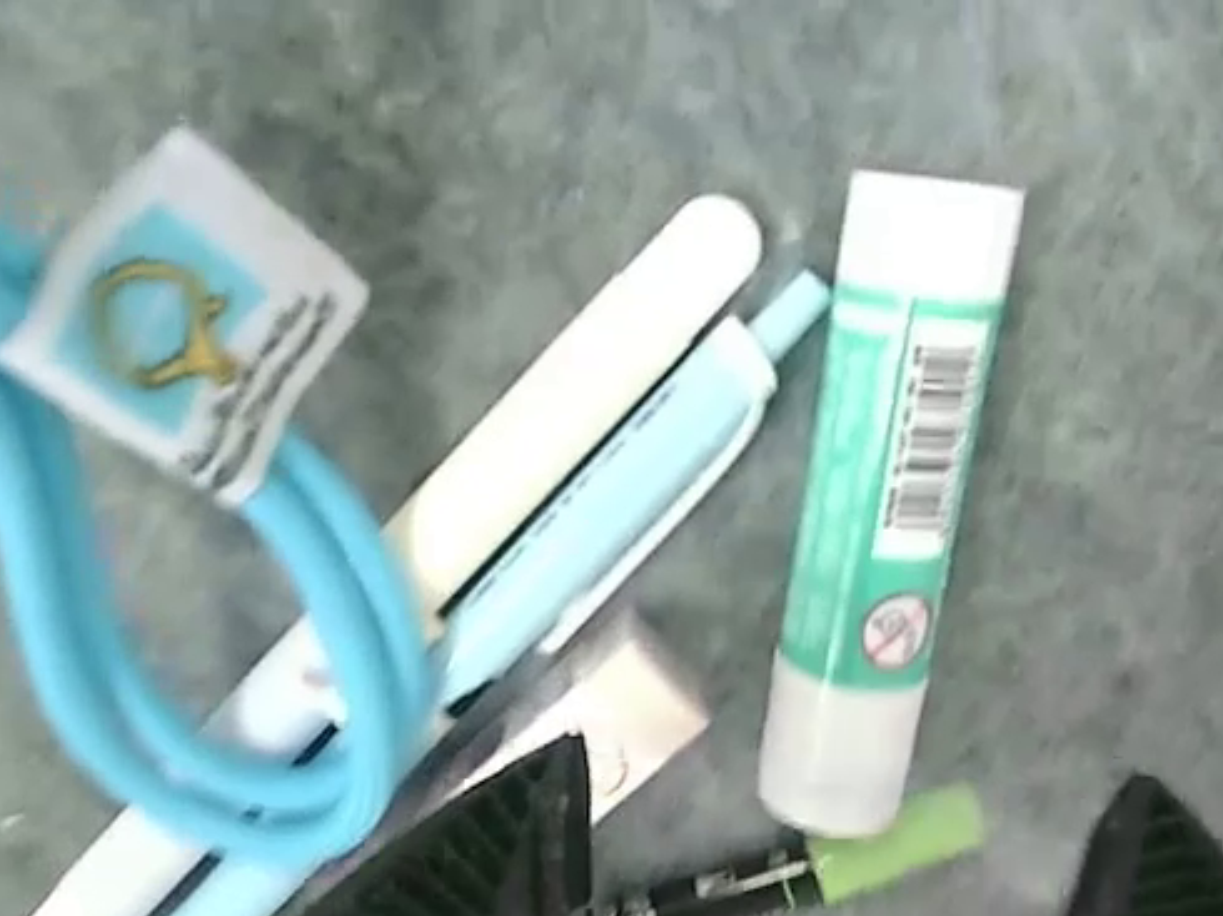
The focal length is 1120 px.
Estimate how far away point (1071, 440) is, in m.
0.153
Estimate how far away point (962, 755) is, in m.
0.167
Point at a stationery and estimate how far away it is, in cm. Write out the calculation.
Position in the image: (902, 477)
Edges: (829, 835), (939, 177)
Apparent size = sqrt((939 - 829)**2 + (835 - 177)**2) = 667 px
Real size ~ 8.5 cm
Depth = focal length * real size / apparent size = 1120 * 8.5 / 667 = 14.3 cm
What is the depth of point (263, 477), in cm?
13.0
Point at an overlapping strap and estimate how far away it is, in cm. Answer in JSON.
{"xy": [61, 600], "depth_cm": 12.8}
